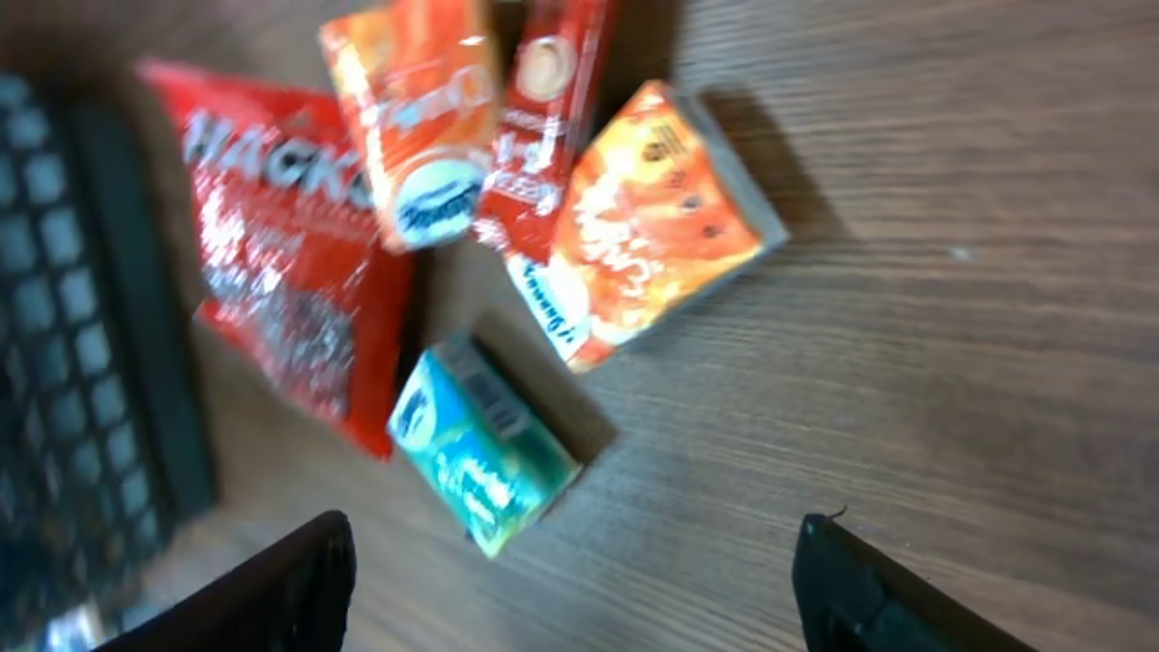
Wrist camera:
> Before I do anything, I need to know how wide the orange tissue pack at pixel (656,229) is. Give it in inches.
I'd put it at 2.3 inches.
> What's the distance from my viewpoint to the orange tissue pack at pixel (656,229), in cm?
I'd estimate 14.9 centimetres.
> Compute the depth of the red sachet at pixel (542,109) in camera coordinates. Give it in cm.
About 16.3 centimetres.
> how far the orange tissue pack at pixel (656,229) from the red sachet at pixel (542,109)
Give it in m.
Around 0.049 metres, point to point.
